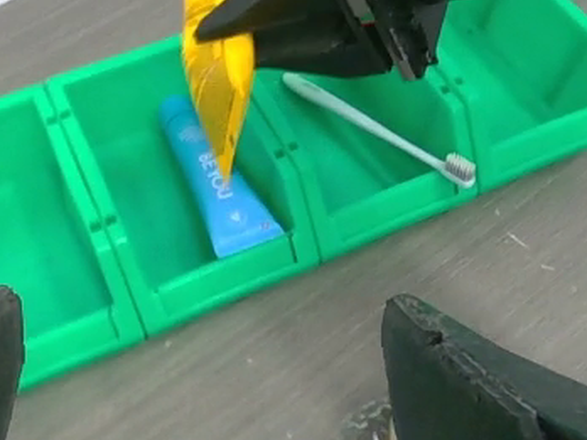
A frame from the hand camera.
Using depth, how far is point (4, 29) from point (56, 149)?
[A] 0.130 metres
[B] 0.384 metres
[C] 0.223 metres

[C] 0.223 metres

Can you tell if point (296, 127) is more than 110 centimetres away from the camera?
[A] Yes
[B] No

[B] No

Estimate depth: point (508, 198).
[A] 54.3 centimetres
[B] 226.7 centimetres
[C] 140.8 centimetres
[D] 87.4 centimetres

[A] 54.3 centimetres

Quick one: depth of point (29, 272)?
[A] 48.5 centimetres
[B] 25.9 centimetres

[A] 48.5 centimetres

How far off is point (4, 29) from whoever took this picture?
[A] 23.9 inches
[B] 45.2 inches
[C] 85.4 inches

[A] 23.9 inches

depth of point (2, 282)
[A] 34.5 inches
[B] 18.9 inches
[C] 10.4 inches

[B] 18.9 inches

